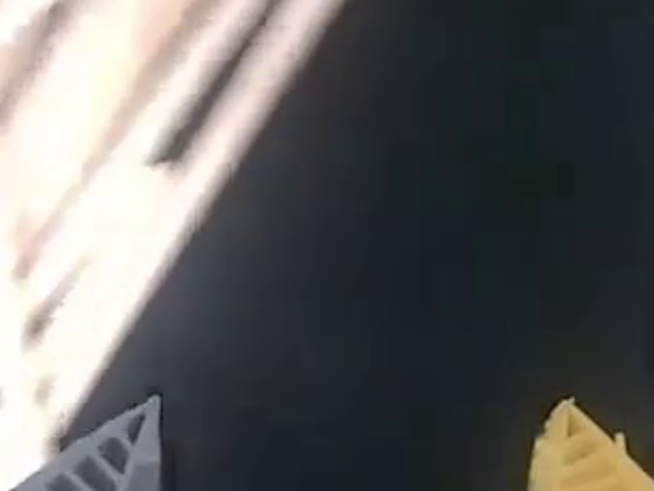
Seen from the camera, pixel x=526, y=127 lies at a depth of 19.3 cm.
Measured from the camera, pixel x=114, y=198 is 19.7 cm away.
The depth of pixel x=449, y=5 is 19.2 cm.
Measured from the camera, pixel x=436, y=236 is 19.6 cm away.
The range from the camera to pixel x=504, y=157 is 19.4 cm.
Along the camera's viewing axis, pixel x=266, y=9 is 19.2 cm out.
